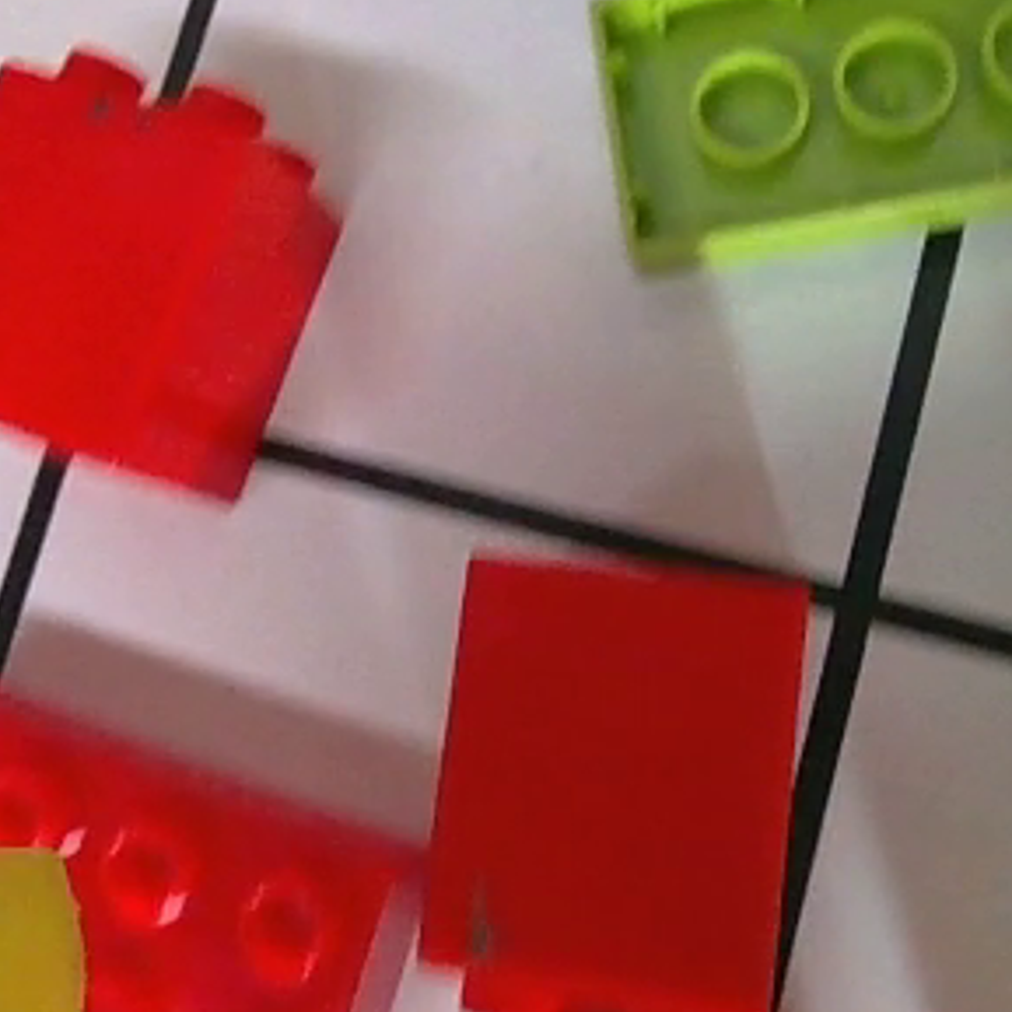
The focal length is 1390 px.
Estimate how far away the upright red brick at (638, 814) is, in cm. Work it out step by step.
True size ≈ 3.2 cm
Endpoints: (437, 793), (785, 831)
Apparent size = sqrt((785 - 437)^2 + (831 - 793)^2) = 350 px
Depth = focal length * true size / apparent size = 1390 * 3.2 / 350 = 12.7 cm
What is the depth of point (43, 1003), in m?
0.088
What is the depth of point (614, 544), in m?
0.159
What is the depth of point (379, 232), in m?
0.172
